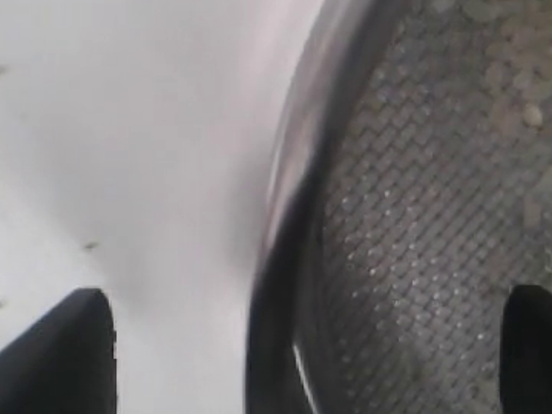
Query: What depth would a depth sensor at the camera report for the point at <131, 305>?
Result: About 0.138 metres
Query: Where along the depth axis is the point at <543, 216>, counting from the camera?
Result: About 0.132 metres
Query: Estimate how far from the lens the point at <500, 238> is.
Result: About 0.133 metres
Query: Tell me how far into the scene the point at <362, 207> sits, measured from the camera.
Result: About 0.129 metres
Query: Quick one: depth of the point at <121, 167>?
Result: About 0.128 metres
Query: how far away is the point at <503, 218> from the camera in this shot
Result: About 0.131 metres
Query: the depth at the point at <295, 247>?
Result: About 0.129 metres
